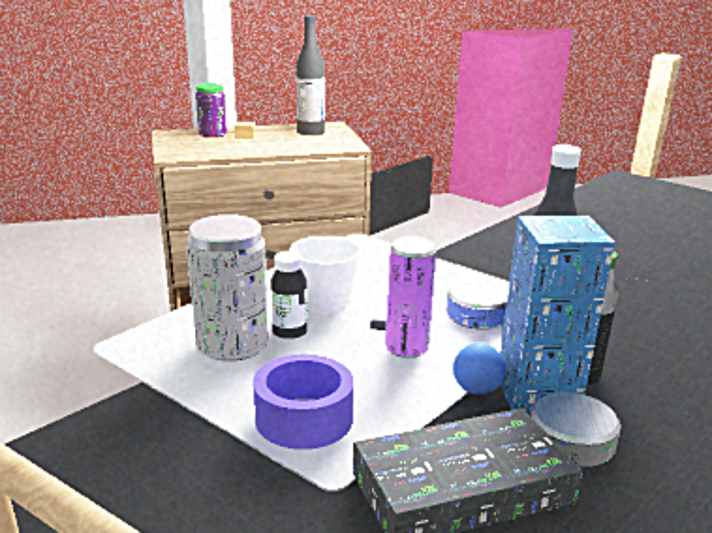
Question: Camera distance of the ball at [478, 368], in centimetres? No need to be exact. Format: JSON
Answer: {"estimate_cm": 78}

Question: Ranking pixel [320, 299] and the can at [579, 426] by distance from the camera, which comes out farther? Format: JSON
Answer: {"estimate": "pixel [320, 299]"}

Question: How far away from the viewer does pixel [534, 415] sit, in centimetres? No need to be exact. Format: JSON
Answer: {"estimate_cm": 73}

Question: From the camera, how far is pixel [423, 256], in centimetres? No need to be exact. Format: JSON
Answer: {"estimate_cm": 83}

Question: Which is closer to the camera if you compare pixel [126, 528] and pixel [324, 404]? Format: JSON
Answer: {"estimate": "pixel [126, 528]"}

Question: Tell me the distance from the camera to pixel [573, 244]. Answer in centimetres. No need to be exact. Format: JSON
Answer: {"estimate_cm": 71}

Question: Pixel [215, 89] — depth, in centimetres? No need to be exact. Format: JSON
Answer: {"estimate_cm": 200}

